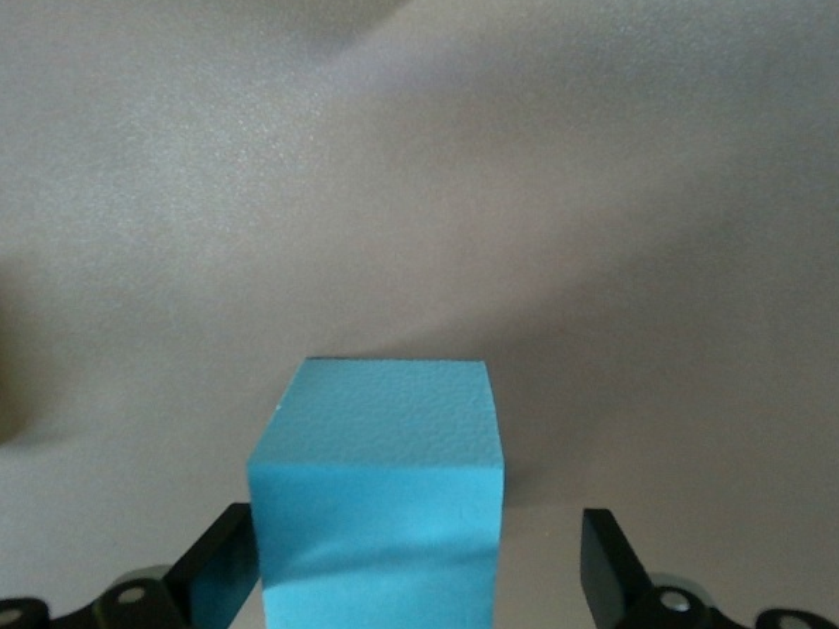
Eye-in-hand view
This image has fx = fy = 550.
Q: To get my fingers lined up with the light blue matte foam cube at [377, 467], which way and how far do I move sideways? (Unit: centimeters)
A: left: 0.8
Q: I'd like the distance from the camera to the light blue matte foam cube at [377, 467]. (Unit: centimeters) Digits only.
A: 12.6
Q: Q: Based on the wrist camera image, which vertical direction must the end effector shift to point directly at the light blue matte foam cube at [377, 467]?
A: up
